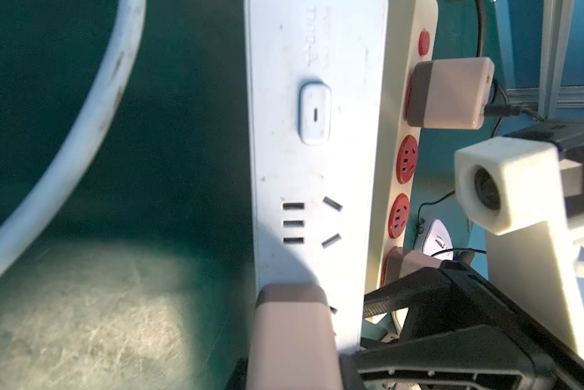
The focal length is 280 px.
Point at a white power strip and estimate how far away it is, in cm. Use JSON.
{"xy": [315, 15], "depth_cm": 7.5}
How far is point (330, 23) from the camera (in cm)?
7.6
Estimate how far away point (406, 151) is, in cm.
22.5
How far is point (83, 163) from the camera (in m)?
0.08
